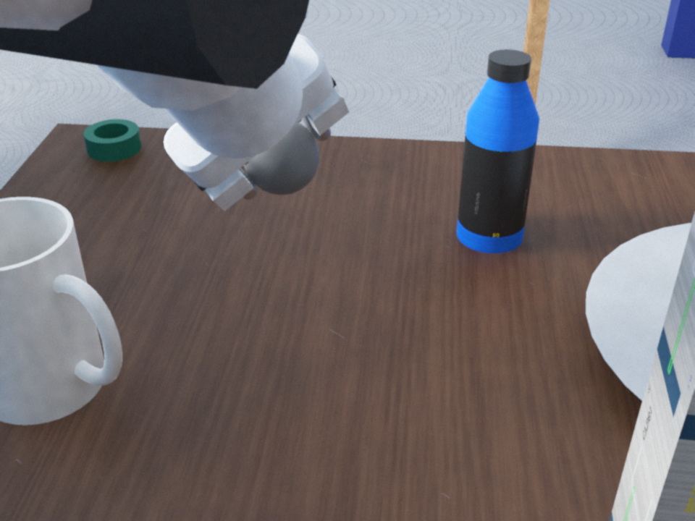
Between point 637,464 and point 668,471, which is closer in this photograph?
point 668,471

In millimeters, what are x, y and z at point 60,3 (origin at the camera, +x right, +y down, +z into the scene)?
(-73, -65, 216)

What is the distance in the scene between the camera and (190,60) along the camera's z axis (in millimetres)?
232

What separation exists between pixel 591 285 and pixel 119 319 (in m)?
0.331

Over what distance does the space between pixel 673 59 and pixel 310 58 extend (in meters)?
2.804

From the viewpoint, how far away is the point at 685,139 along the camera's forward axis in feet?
7.904

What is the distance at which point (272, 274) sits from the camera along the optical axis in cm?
63.9

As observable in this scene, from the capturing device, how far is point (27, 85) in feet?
8.948

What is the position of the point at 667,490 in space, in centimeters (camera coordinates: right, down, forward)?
(13.4, 9.7, 35.6)

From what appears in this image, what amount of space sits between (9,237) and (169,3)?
35.1cm

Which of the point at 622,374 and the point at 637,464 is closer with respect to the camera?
the point at 637,464

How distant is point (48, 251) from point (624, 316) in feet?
1.220

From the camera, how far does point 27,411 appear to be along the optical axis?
0.507m

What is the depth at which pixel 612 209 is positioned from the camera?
0.715 metres

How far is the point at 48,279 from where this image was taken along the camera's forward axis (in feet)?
1.537

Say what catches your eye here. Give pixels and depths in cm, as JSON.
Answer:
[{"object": "bottle", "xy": [498, 156], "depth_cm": 61.3}]

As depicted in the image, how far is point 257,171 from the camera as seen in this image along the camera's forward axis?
45.9cm

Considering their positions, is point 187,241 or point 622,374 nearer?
point 622,374
